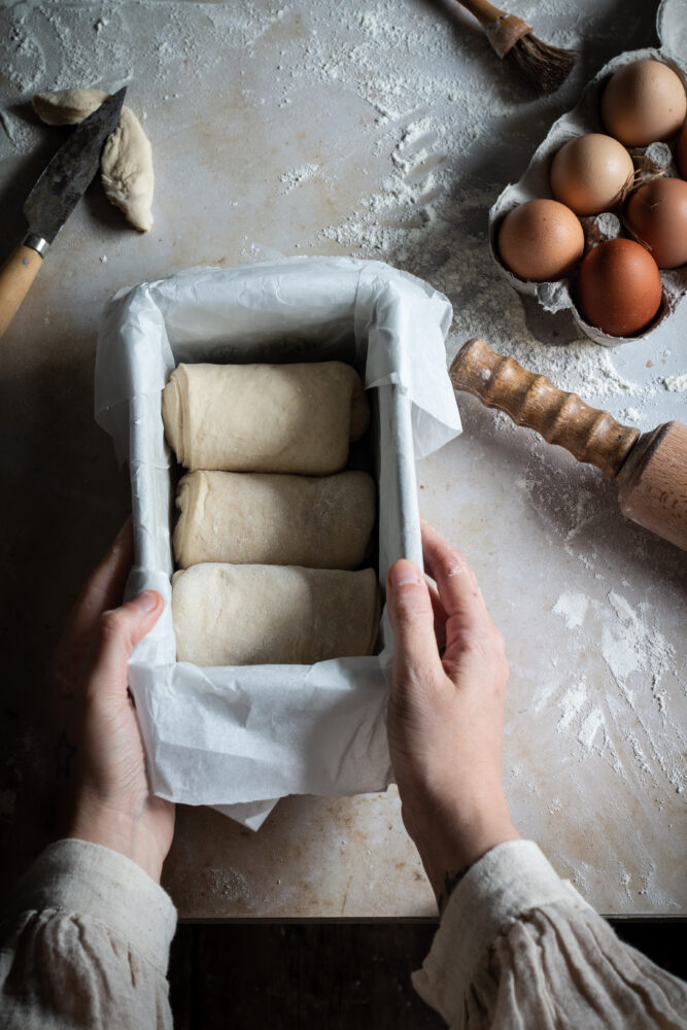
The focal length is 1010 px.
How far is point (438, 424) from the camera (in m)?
0.526
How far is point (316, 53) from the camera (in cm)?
65.5
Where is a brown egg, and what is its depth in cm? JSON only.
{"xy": [619, 287], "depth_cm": 55.9}
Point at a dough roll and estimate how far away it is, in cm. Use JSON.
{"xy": [265, 417], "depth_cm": 52.4}
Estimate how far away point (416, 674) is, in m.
0.454
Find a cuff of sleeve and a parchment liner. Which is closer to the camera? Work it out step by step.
Cuff of sleeve: pixel (486, 915), depth ~ 44.2 cm
Parchment liner: pixel (412, 418), depth ~ 52.4 cm
Compare the depths: 44.2 < 52.4
Closer to the camera: cuff of sleeve
